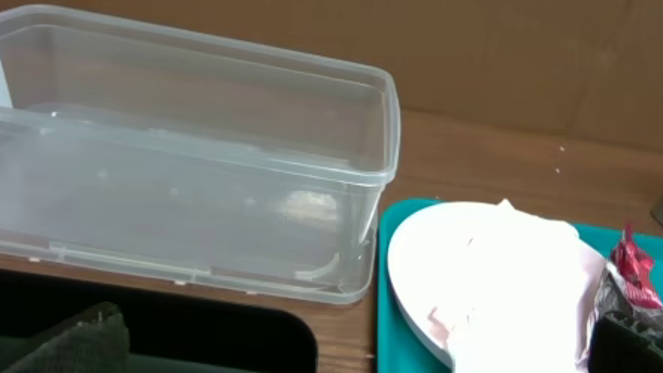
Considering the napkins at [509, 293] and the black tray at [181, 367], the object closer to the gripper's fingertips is the black tray.
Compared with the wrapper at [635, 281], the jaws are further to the left in the image.
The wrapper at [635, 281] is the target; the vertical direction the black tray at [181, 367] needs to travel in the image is up.
